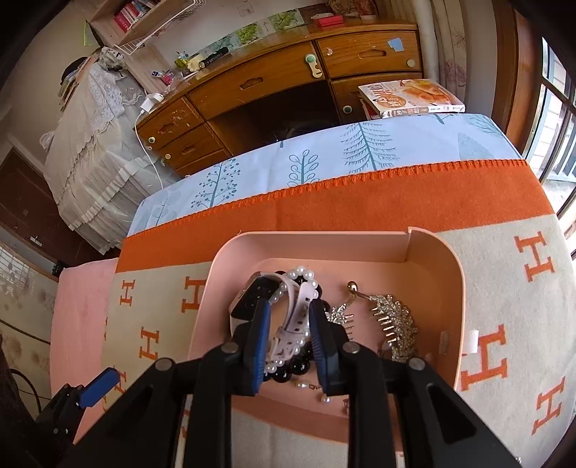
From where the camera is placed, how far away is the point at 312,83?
618 mm

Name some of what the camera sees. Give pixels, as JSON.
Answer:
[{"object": "watch", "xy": [274, 305]}]

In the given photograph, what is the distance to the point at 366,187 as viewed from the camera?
0.198 m

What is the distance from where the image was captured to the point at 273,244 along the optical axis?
0.173 m

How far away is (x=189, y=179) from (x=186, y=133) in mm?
627

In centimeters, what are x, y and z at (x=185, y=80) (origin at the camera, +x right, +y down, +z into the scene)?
(-49.5, -80.6, 73.7)

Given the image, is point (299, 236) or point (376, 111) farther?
point (376, 111)

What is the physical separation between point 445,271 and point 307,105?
90.7 centimetres

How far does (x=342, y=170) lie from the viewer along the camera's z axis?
22.1cm

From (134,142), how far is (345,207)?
44.99 inches

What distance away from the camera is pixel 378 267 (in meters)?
0.161

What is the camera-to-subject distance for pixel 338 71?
52.5 cm

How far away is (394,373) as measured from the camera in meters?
0.066

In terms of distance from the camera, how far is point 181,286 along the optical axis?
234 millimetres

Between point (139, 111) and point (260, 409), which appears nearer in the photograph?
point (260, 409)

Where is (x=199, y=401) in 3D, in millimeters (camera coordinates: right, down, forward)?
(-26, 45, 49)

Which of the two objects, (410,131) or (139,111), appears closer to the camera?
(410,131)

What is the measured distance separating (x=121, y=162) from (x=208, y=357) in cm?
115.1
